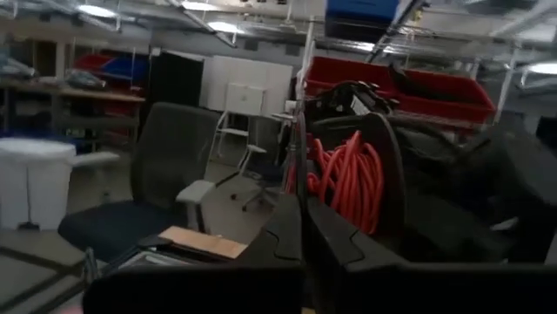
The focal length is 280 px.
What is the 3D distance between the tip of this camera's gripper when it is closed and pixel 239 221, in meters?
2.746

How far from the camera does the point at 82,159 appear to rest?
1.388 meters

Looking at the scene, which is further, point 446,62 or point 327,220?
point 446,62

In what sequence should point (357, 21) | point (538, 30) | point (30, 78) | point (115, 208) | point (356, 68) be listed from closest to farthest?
1. point (115, 208)
2. point (357, 21)
3. point (356, 68)
4. point (30, 78)
5. point (538, 30)

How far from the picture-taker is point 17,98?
2.848m

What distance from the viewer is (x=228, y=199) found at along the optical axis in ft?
10.919

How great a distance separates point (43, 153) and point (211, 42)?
12.043 ft

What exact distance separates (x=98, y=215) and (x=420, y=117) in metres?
1.830

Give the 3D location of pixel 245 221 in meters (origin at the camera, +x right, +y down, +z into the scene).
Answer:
(-0.341, 0.616, 2.782)

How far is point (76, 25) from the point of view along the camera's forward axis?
15.803 feet

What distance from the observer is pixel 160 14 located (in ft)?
15.342

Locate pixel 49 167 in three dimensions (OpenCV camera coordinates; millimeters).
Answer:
(-1619, 53, 1949)

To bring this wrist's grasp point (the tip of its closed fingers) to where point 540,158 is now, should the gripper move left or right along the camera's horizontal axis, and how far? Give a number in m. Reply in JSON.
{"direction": "right", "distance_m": 0.194}

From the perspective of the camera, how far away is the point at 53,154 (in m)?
1.917

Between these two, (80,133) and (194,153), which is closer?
(194,153)

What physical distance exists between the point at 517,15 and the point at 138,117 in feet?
15.390

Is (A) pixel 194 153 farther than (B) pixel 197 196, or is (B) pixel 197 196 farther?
(A) pixel 194 153

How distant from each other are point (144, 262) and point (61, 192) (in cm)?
198.4

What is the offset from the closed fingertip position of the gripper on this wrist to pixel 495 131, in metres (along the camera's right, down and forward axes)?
(0.172, -0.043, 0.126)

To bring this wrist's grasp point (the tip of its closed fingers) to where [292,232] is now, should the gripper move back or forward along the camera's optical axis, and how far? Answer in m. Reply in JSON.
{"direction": "back", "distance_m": 0.036}

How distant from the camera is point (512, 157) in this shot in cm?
20.5

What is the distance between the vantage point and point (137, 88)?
402.2 centimetres

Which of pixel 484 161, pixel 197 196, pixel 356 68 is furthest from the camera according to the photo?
pixel 356 68

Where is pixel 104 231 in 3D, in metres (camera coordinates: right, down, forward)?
(-0.745, 0.306, 1.184)

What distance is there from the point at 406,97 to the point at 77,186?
10.039 ft

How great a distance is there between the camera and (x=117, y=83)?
4.037 m

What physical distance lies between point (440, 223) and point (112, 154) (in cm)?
166.2
